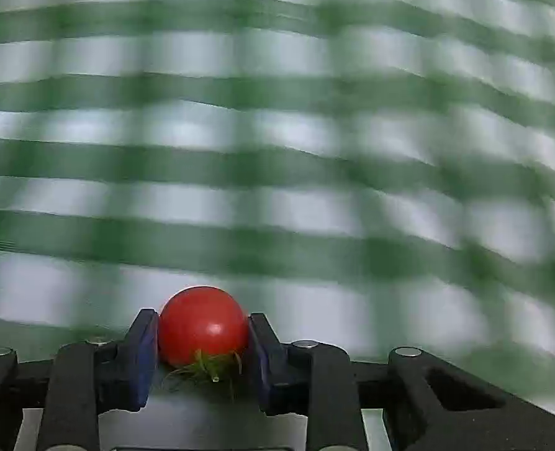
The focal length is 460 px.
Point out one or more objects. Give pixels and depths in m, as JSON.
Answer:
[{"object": "red cherry tomato", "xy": [203, 323], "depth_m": 0.130}, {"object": "green-and-white checked cloth", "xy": [209, 46], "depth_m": 0.271}]

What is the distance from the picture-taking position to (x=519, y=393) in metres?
0.167

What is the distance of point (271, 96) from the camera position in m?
0.268

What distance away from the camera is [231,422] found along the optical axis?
14.6 centimetres

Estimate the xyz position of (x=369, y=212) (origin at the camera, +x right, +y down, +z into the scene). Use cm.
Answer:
(4.6, -0.6, 23.0)

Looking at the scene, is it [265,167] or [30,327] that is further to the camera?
[265,167]

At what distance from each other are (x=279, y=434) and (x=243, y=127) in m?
0.170

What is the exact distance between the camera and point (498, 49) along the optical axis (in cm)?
28.5

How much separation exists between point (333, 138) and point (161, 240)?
0.388 ft

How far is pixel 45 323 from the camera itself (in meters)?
0.160

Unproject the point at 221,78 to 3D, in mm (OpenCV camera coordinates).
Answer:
(-32, -88, 269)

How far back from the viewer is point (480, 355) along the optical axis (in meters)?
0.180

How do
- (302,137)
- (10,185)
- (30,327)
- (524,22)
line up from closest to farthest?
(30,327)
(10,185)
(302,137)
(524,22)

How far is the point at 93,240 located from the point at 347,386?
0.477 feet

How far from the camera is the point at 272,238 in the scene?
210mm

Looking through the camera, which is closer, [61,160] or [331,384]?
[331,384]

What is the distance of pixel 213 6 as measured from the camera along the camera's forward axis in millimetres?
274

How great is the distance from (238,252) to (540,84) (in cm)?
24.7
